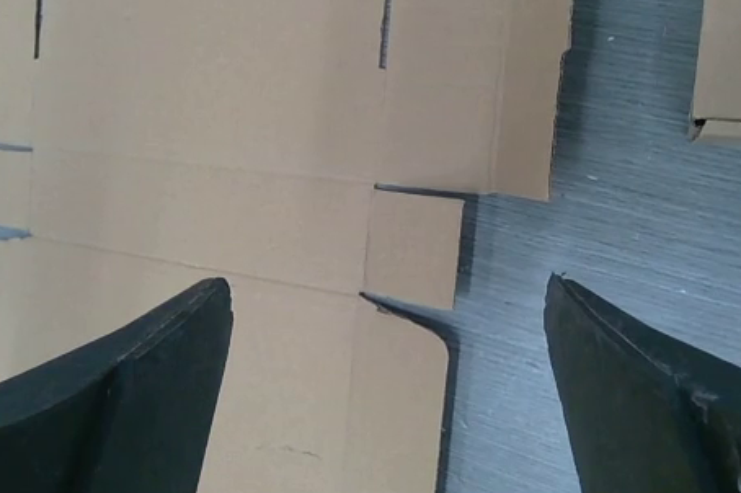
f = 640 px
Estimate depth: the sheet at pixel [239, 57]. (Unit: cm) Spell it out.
thirty-seven centimetres
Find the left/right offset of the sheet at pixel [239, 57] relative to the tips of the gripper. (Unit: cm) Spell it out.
left nine centimetres
